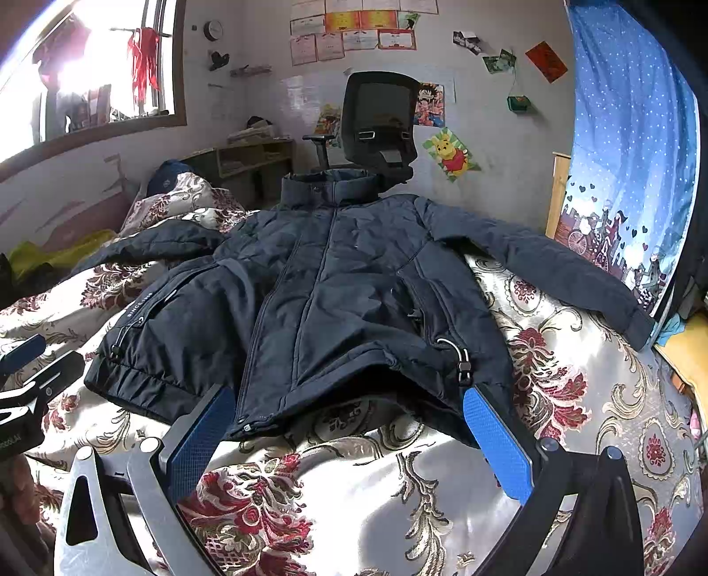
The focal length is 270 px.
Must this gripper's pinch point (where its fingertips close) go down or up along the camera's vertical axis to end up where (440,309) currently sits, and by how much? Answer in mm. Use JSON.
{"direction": "up", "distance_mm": 35}

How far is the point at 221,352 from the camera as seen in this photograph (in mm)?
273

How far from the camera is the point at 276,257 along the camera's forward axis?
1.473 feet

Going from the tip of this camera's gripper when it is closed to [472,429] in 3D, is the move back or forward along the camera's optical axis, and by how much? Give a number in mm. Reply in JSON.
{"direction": "back", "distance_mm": 35}

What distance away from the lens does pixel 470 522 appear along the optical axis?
0.140 meters

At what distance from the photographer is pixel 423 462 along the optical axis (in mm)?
182

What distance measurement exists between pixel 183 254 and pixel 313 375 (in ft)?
1.416

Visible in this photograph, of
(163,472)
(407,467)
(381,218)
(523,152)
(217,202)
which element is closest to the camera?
(163,472)

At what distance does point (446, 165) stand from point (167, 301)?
2.123m

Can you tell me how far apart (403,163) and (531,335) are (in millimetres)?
1190

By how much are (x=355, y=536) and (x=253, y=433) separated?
0.128 meters

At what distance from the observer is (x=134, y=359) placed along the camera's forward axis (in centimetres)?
23.0

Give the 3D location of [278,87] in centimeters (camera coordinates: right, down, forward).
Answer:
(-56.3, -173.6, 156.1)

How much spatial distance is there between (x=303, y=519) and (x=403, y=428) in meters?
0.124

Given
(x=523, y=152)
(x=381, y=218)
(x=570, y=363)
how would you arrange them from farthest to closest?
(x=523, y=152), (x=381, y=218), (x=570, y=363)

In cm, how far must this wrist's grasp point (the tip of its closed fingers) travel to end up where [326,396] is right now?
7.8

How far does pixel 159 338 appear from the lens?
0.252 metres

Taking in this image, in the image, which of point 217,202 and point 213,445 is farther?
point 217,202

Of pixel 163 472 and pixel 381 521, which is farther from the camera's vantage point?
pixel 381 521

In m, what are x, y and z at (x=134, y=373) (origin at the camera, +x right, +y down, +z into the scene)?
(-0.235, 0.071, 0.222)

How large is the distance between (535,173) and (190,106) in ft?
8.431

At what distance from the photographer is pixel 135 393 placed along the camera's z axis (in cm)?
20.9

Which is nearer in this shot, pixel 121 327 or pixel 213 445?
pixel 213 445

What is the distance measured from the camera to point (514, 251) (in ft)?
1.059

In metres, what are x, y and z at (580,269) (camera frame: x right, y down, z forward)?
(0.319, -0.054, 0.272)

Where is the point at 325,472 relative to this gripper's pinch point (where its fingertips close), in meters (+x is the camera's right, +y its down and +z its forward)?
(-0.021, 0.092, 0.057)

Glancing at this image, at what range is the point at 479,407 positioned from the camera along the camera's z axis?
92 millimetres
